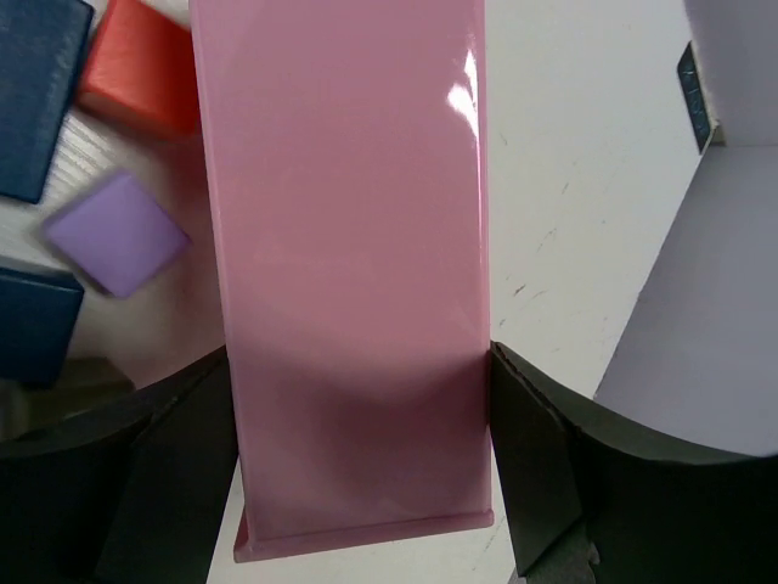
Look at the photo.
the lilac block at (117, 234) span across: 0.03 m
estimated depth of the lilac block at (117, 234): 0.15 m
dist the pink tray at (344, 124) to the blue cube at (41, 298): 0.09 m
